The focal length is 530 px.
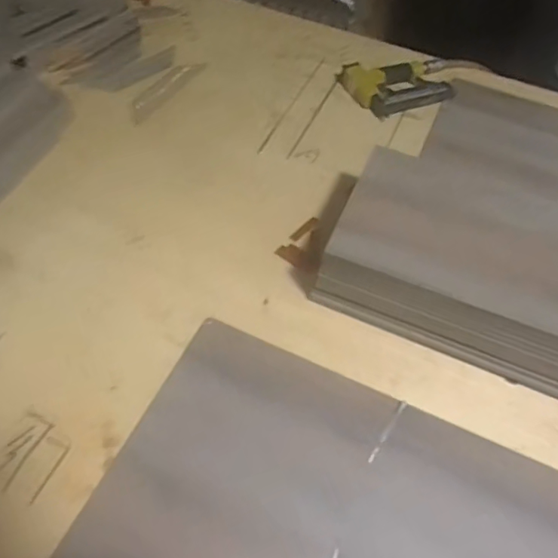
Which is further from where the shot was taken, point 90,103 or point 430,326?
point 90,103

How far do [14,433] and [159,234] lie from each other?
13.18 inches

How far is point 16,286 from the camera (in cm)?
73.8

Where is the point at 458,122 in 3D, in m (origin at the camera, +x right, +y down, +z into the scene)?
(0.359, -0.314, 1.056)

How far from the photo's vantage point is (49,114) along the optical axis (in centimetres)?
89.5

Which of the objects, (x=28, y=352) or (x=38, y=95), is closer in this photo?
(x=28, y=352)

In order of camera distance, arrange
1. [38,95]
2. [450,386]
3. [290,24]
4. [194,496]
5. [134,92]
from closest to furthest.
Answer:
[194,496], [450,386], [38,95], [134,92], [290,24]

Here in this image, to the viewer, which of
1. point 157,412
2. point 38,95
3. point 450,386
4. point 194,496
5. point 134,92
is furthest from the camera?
point 134,92

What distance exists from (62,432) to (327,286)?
1.238 ft

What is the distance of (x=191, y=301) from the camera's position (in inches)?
29.23

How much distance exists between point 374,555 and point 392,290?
1.038ft

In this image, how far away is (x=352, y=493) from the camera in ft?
1.97

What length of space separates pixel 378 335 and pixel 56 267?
0.47 m

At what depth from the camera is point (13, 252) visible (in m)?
0.76

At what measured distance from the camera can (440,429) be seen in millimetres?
657

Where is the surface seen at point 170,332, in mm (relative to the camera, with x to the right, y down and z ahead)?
(-147, 73, 710)

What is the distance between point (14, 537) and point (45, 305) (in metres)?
0.29

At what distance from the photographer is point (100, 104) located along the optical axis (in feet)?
3.15

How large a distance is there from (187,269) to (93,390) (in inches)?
8.43

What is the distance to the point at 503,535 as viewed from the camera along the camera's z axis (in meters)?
0.60

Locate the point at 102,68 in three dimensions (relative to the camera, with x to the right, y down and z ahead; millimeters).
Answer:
(-346, -414, 1034)

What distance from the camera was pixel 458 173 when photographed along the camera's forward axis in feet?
2.56
